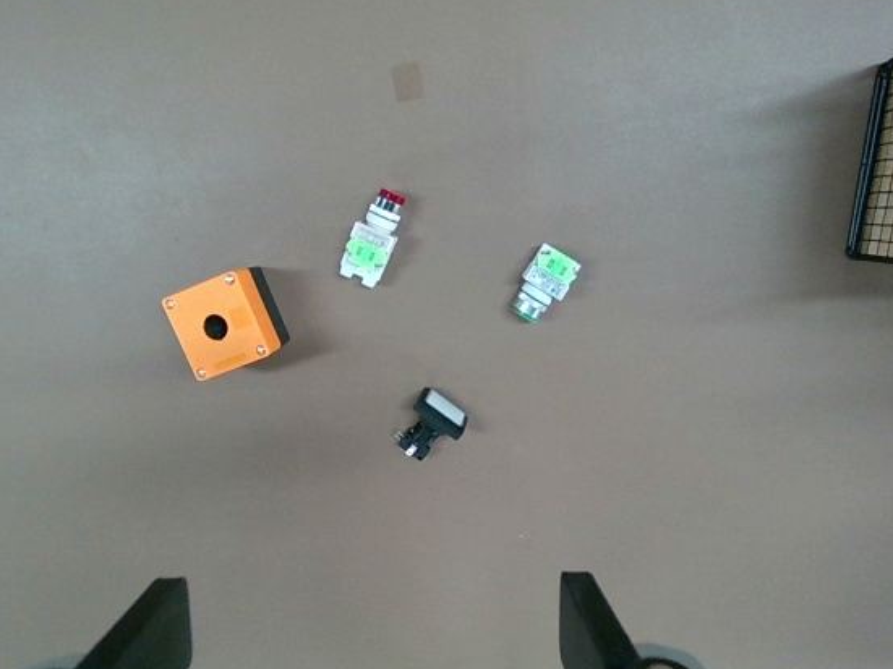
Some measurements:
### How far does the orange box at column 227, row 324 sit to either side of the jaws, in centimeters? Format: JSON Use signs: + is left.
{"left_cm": 15.4}

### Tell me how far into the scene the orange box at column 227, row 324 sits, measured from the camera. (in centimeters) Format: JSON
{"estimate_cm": 53.8}

